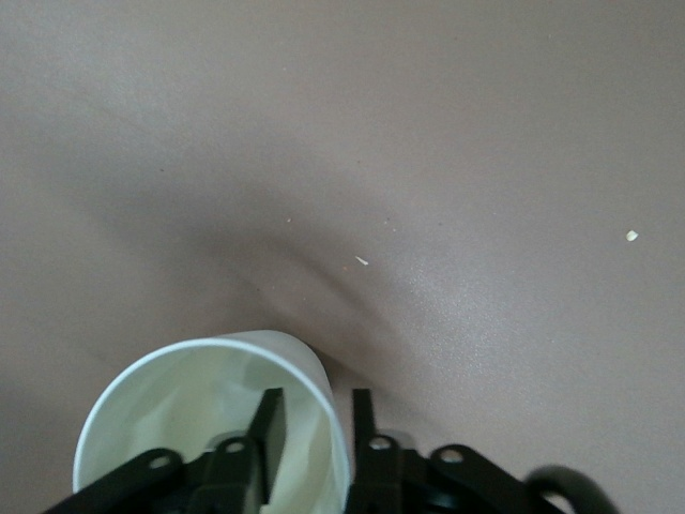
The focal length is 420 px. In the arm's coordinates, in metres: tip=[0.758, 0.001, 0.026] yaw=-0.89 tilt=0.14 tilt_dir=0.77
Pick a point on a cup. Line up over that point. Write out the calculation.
Cup: at (194, 391)
Going straight down, the gripper lands at: (320, 394)
Error right in the picture ≈ -0.052 m
Error up in the picture ≈ 0.005 m
Picture right, in the arm's axes = (cos(yaw), sin(yaw)) = (cos(-0.89), sin(-0.89)) = (0.629, -0.777)
Picture up, in the arm's axes = (-sin(yaw), cos(yaw)) = (0.777, 0.629)
Move = error right × picture right + error up × picture up = -0.052 × (0.629, -0.777) + 0.005 × (0.777, 0.629) = (-0.029, 0.044) m
Target = tip + move = (0.758, 0.001) + (-0.029, 0.044) = (0.729, 0.045) m
Distance to move = √((-0.029)² + 0.044²) = 0.053 m
Already lined up (within 0.02 m)? 0.053 ≥ 0.02, so no
